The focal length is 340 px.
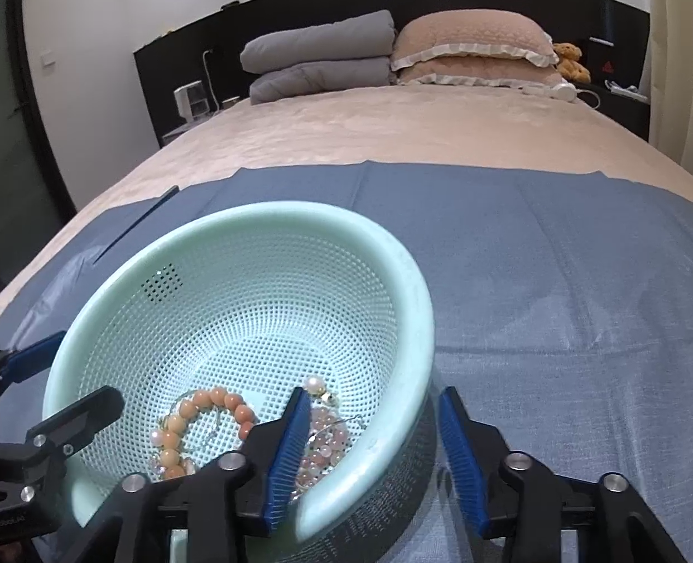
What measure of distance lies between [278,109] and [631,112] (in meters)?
1.50

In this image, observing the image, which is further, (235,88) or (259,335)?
(235,88)

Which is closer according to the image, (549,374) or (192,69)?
(549,374)

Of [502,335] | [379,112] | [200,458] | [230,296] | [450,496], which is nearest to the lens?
[450,496]

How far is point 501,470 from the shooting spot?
0.07 meters

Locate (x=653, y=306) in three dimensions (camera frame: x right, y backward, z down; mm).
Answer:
(240, -190, 13)

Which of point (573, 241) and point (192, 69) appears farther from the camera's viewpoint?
point (192, 69)

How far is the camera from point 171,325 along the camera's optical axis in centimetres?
21.6

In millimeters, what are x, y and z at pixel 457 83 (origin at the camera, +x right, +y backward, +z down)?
(408, -1112, -769)

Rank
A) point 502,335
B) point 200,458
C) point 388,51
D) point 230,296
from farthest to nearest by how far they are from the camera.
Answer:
point 388,51 → point 230,296 → point 502,335 → point 200,458

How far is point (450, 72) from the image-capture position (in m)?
1.12

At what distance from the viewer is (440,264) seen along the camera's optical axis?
0.27 m

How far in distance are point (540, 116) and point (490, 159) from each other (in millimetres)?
402

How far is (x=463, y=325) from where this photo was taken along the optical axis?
22.0 centimetres

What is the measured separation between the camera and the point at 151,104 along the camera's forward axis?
1.78 metres

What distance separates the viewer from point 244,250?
0.736 feet

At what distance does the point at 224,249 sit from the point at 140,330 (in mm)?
80

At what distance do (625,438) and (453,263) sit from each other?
0.19 metres

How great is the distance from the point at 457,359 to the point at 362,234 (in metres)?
0.10

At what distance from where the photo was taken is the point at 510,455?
69 mm

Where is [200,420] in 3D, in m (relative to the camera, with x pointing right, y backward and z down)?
(-0.092, -0.187, 0.084)

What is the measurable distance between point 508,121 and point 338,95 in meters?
0.67

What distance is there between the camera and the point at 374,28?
3.489ft
